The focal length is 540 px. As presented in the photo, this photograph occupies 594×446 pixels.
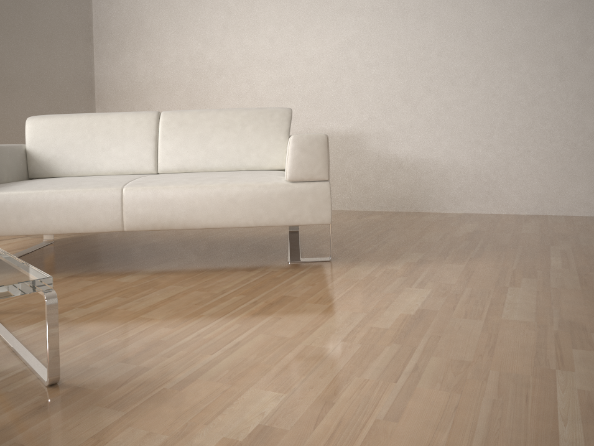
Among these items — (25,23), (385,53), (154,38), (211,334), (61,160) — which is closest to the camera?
(211,334)

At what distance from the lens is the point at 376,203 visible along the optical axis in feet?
13.4

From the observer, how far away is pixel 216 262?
259 centimetres

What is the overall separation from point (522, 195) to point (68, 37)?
4008 mm

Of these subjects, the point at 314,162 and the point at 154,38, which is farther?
the point at 154,38

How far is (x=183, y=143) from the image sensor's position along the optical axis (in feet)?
9.53

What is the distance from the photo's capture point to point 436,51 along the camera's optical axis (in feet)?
12.2

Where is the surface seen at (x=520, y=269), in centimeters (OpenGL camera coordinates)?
(90, -18, -226)

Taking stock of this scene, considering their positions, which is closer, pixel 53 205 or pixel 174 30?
pixel 53 205

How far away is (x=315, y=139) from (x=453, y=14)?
2006mm

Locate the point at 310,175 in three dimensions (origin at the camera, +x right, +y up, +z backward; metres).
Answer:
(0.06, 0.20, -2.31)

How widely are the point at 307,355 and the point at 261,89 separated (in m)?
3.21

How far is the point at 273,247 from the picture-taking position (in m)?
2.87

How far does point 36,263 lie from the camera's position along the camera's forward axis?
8.86 ft

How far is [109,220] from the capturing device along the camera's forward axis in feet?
7.67

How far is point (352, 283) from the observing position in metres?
2.14

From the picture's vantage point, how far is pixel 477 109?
368 centimetres

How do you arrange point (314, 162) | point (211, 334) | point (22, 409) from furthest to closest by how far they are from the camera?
point (314, 162)
point (211, 334)
point (22, 409)

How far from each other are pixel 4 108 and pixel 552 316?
164 inches

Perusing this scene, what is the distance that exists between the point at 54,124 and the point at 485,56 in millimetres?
2760

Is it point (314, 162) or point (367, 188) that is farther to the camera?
point (367, 188)

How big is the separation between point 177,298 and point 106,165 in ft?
3.93

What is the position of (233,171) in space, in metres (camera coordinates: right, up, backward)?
(-0.32, 0.26, -2.77)
